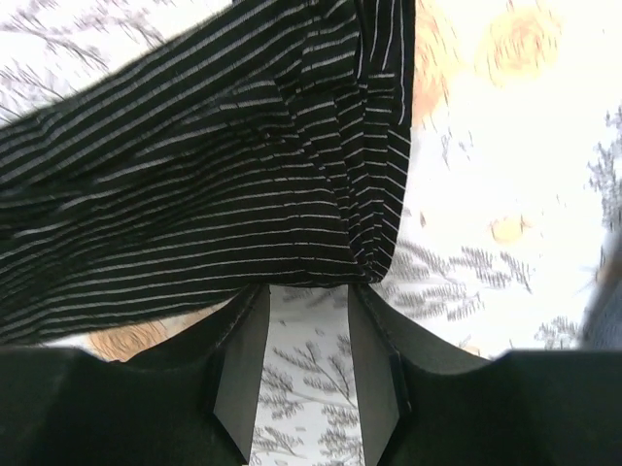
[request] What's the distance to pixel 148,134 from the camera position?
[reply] The depth is 144 mm.
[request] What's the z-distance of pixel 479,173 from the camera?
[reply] Depth: 145 mm.
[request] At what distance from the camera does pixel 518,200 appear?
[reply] I'd estimate 148 mm.
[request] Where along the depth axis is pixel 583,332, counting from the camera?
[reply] Looks like 164 mm.
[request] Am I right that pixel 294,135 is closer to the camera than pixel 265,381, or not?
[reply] Yes
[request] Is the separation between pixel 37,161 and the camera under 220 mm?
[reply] Yes
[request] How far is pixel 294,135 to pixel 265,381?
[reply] About 119 mm apart.
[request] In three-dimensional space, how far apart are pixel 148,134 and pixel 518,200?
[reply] The distance is about 145 mm.
